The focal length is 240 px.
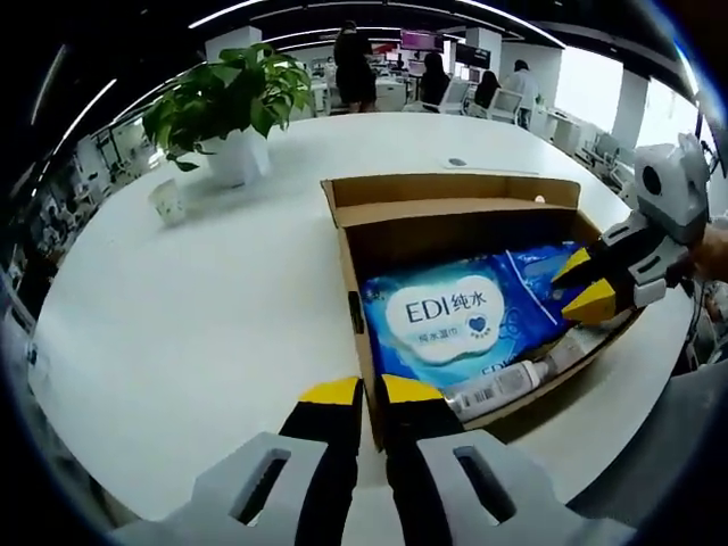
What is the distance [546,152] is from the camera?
63.8cm

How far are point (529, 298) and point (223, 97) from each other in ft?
1.67

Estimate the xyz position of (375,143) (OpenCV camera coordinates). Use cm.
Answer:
(1.1, -32.6, 56.0)

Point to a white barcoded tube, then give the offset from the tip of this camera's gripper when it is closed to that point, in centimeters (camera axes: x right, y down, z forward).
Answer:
[501, 387], offset (9.6, 3.4, 1.7)

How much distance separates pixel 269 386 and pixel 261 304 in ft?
0.31

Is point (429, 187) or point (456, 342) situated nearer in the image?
point (456, 342)

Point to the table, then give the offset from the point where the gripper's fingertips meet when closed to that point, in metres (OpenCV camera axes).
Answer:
[205, 330], offset (-0.187, 0.018, 0.096)

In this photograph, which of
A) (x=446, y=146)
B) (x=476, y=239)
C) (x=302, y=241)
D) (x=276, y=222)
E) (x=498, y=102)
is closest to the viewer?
(x=476, y=239)

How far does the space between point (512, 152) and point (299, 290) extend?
0.70 m

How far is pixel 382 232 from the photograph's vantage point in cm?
19.6

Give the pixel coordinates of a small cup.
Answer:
(167,203)

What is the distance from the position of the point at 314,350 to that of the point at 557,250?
0.29m

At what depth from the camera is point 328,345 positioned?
21.4 centimetres

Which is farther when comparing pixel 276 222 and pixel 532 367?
pixel 276 222

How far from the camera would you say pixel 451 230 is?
20.3 centimetres

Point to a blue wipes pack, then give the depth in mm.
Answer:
(456, 325), 191 mm

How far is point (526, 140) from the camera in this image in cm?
70.7

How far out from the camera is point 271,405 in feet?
0.57

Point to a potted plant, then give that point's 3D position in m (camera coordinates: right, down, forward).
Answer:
[233, 108], at (-0.238, -0.279, 0.293)

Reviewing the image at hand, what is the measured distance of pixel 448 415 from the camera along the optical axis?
0.07m

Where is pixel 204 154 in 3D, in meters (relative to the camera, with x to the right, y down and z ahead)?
(-0.316, -0.220, 0.333)

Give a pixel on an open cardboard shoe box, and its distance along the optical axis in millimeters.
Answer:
(456,222), 199 millimeters

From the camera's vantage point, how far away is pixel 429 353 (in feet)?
0.59
